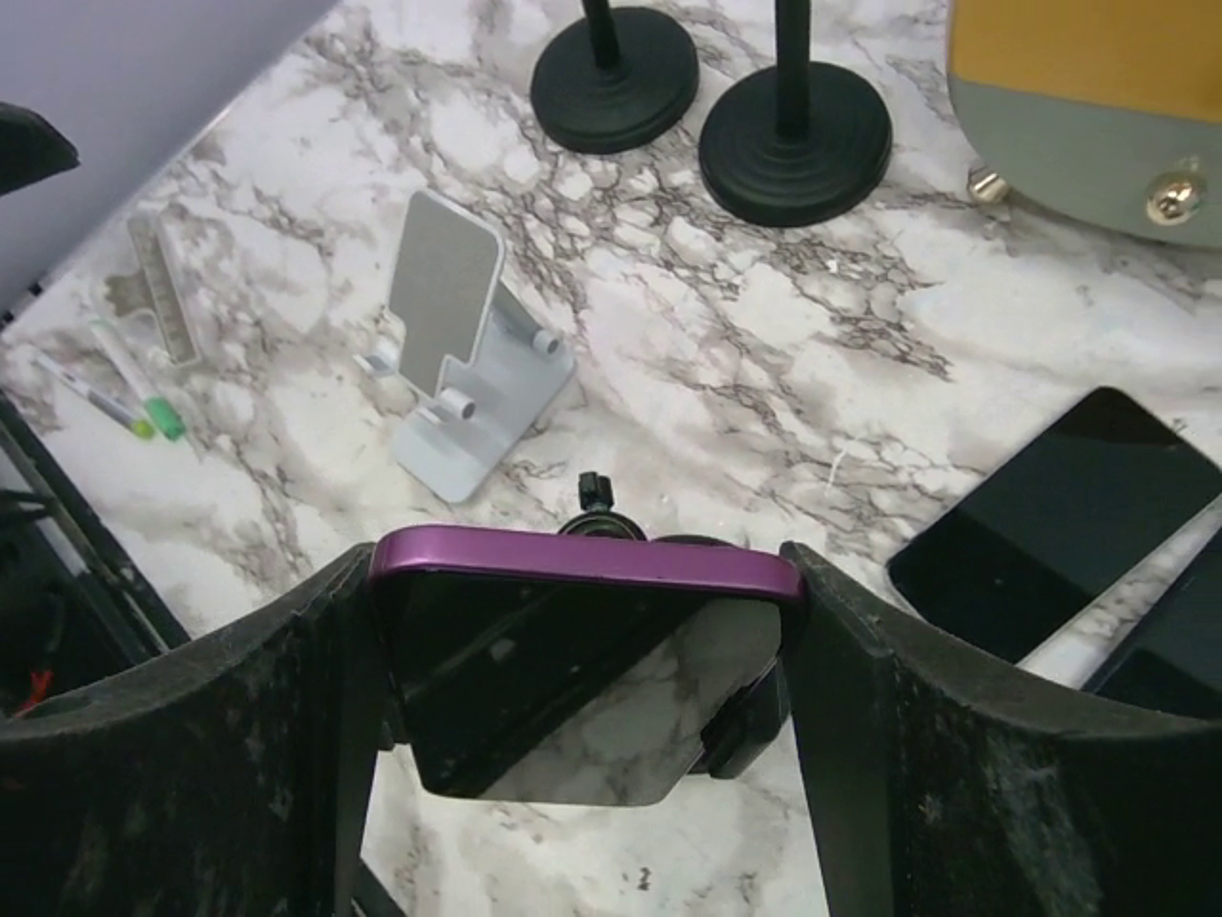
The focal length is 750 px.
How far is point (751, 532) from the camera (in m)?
0.380
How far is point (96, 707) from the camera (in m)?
0.070
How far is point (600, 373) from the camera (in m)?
0.428
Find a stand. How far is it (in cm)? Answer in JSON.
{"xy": [795, 144], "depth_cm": 43.0}
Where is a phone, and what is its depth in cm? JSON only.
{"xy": [1104, 486], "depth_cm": 34.1}
